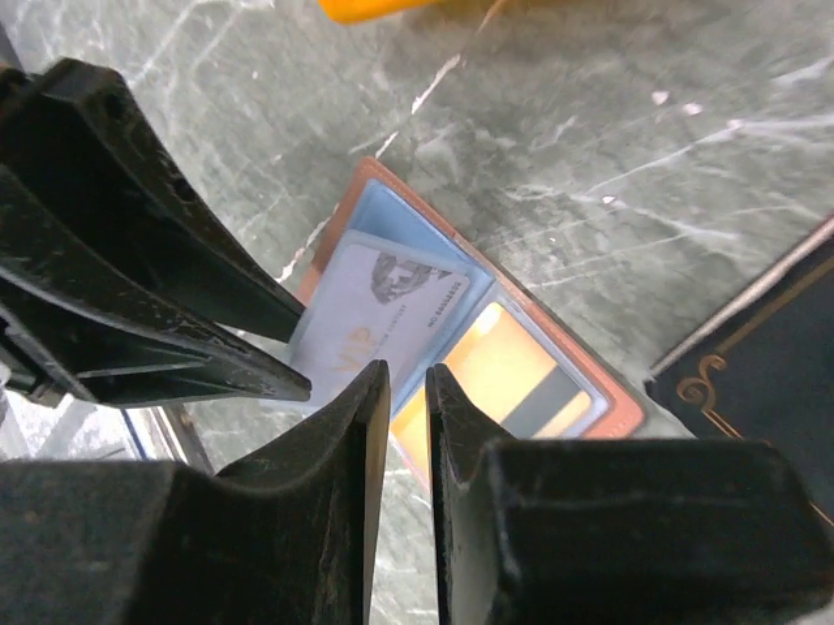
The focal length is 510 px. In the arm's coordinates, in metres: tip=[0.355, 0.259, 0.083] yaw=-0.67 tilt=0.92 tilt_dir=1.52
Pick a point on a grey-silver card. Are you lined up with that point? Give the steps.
Grey-silver card: at (379, 313)
Where the gripper would land if lowered vertically: (516, 329)
Gap right in the picture ≈ -0.044 m
Gap up in the picture ≈ 0.006 m
Picture right, in the arm's axes = (cos(yaw), sin(yaw)) = (cos(-0.67), sin(-0.67)) = (0.784, -0.621)
Picture up, in the arm's axes = (-sin(yaw), cos(yaw)) = (0.621, 0.784)
Move = gap right × picture right + gap up × picture up = -0.044 × (0.784, -0.621) + 0.006 × (0.621, 0.784) = (-0.031, 0.032) m
New position = tip + move = (0.355, 0.259) + (-0.031, 0.032) = (0.324, 0.291) m
Distance to move = √((-0.031)² + 0.032²) = 0.045 m
Lined up (within 0.02 m)? 0.045 ≥ 0.02, so no
